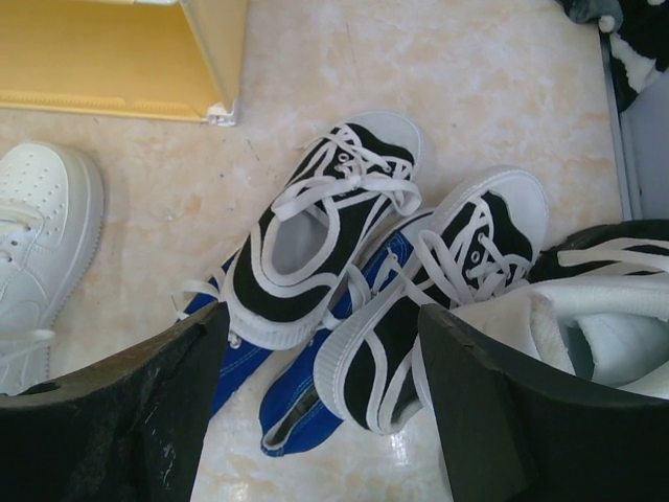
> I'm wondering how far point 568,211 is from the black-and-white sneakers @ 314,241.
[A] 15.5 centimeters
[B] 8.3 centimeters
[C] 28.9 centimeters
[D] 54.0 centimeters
C
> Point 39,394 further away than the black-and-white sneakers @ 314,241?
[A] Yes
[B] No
B
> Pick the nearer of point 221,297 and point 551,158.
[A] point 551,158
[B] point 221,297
B
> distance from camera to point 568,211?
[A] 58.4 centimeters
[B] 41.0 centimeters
B
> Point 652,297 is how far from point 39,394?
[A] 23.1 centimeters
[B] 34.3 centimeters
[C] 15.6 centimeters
A
